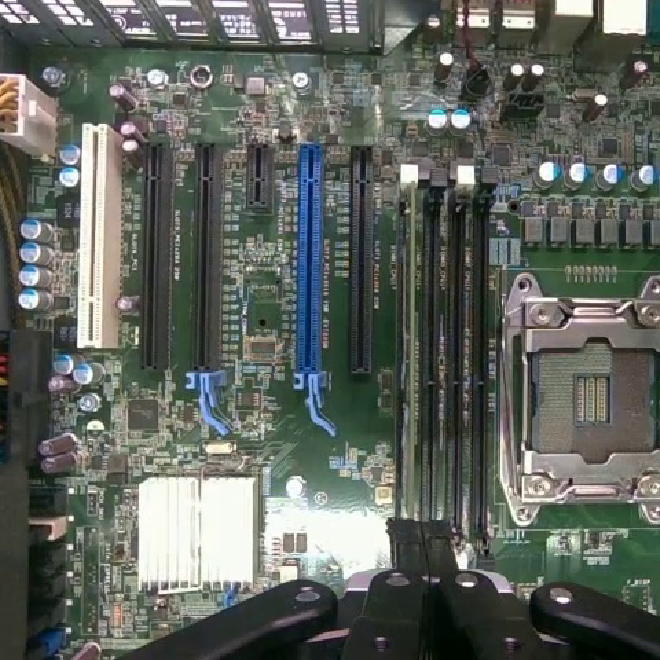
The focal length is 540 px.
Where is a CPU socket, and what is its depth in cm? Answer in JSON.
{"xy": [596, 429], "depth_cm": 22.3}
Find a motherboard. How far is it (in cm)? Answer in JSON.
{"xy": [470, 285], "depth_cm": 22.3}
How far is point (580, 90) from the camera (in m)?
0.225
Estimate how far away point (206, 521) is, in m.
0.210
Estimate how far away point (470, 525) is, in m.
0.220
